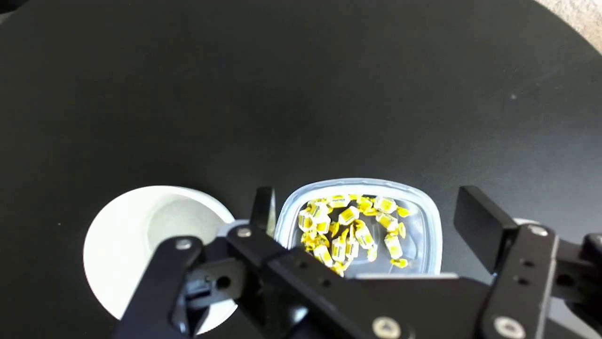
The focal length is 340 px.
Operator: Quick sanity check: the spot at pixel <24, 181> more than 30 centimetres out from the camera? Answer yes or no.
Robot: Yes.
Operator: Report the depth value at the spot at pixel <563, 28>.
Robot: Approximately 36.8 centimetres.
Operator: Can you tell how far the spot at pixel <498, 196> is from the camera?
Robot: Approximately 40.8 centimetres.
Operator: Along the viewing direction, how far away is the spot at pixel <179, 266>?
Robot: Approximately 9.8 centimetres.
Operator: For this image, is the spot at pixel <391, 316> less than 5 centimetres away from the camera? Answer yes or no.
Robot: No.
